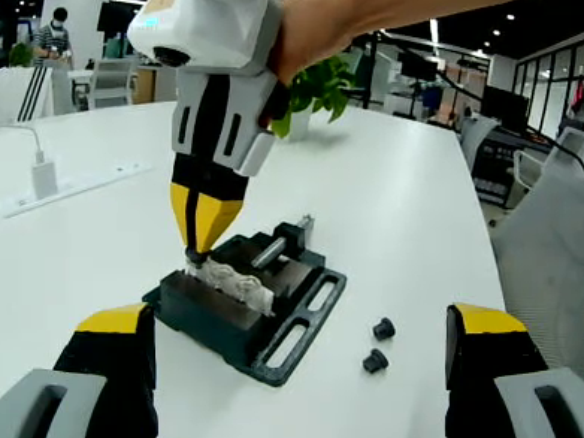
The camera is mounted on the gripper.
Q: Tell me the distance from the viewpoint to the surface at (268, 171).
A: 608 mm.
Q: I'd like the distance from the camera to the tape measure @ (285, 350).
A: Not in this picture.
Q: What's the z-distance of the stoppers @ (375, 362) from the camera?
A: 221 mm.
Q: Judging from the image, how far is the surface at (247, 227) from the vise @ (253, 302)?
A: 189 mm.
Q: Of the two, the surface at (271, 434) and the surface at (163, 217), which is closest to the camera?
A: The surface at (271, 434).
